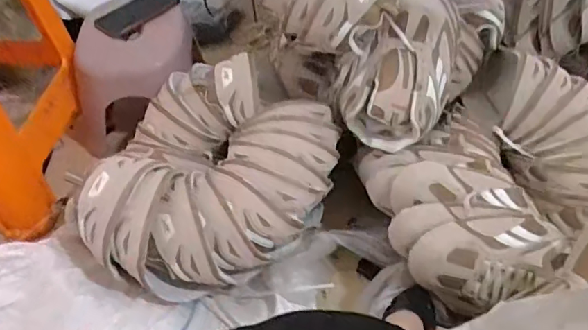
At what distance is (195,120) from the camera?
84.8 cm

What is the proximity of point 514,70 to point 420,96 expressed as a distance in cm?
19.4

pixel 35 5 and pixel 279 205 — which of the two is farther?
pixel 35 5

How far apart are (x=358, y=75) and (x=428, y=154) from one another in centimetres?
15.9

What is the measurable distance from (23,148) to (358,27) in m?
0.586

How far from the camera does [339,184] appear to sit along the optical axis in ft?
2.903

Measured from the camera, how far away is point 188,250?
68.1 cm

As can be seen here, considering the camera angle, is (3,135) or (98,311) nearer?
(98,311)

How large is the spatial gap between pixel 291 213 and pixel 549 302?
1.067 feet

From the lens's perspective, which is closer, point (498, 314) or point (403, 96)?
point (498, 314)

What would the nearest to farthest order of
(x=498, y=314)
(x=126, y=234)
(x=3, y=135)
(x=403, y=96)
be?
1. (x=498, y=314)
2. (x=126, y=234)
3. (x=403, y=96)
4. (x=3, y=135)

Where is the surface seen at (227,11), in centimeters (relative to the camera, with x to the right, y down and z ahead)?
(-15.6, -36.3, 123.0)

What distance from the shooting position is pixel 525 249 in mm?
670

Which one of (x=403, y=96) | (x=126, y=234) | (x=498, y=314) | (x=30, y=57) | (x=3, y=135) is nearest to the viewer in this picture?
(x=498, y=314)

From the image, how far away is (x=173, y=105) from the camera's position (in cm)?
86.3

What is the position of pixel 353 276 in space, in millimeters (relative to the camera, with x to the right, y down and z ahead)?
(92, 171, 799)

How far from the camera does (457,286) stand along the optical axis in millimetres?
673

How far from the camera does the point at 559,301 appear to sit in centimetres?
54.2

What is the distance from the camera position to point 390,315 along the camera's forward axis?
694 mm

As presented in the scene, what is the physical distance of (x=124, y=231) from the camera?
0.656 meters

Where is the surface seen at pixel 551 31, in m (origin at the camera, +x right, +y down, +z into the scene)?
(0.535, -0.277, 1.081)

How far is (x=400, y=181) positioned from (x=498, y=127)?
217 mm

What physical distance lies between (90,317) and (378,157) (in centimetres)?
45.9
